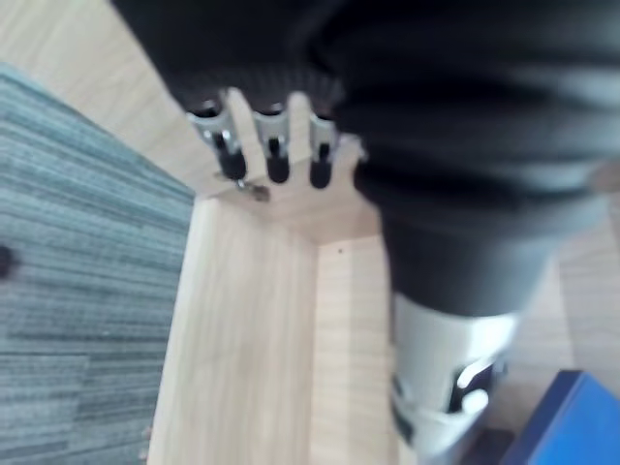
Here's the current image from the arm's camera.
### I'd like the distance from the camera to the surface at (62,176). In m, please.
around 0.450 m

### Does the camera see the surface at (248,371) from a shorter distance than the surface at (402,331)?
no

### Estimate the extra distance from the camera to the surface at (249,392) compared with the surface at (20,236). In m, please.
around 0.178 m

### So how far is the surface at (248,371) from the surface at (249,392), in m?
around 0.041 m

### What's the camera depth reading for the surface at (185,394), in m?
around 0.492 m

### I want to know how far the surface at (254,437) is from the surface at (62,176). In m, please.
around 0.570 m

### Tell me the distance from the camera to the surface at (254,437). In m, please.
around 0.576 m

